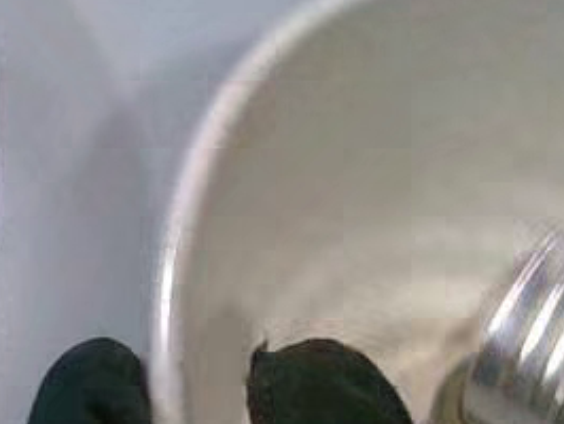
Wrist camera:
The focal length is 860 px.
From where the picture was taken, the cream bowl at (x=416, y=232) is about 0.161 m away.
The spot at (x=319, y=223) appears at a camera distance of 0.145 m.
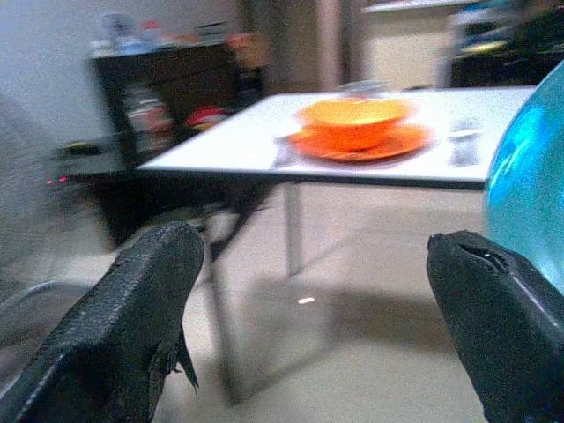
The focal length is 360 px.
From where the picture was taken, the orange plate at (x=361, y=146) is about 0.567 m away.
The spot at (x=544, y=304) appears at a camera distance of 0.062 m.
